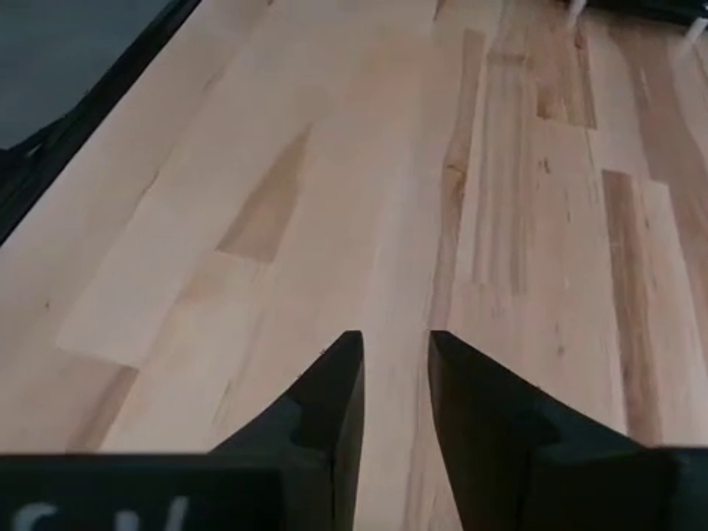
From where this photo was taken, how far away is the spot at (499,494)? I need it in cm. It's roughly 6.7 centimeters from the lens.
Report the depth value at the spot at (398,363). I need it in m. 0.222 meters.
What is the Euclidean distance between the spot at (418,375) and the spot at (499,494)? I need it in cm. The distance is about 15.4 centimeters.
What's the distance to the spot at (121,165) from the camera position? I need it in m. Estimated at 0.275 meters.
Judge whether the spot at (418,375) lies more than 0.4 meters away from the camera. No
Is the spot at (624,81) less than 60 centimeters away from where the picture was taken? Yes
